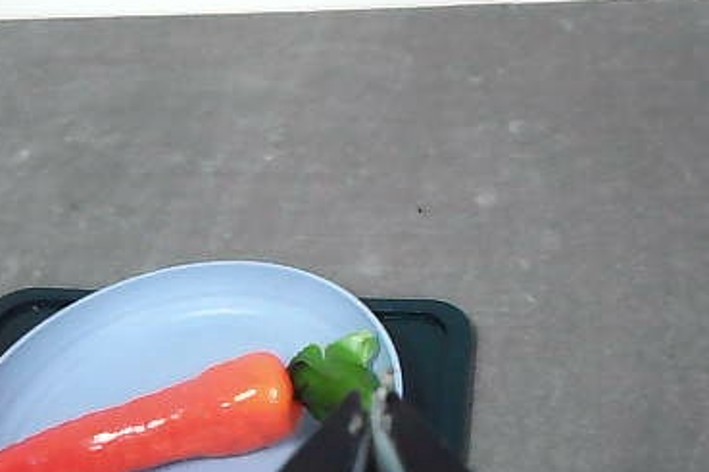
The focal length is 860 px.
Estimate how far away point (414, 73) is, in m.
0.657
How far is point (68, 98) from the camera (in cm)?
67.8
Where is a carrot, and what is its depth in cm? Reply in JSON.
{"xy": [237, 407], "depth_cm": 36.3}
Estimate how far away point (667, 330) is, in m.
0.430
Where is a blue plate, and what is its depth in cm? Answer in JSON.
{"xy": [145, 334], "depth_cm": 44.3}
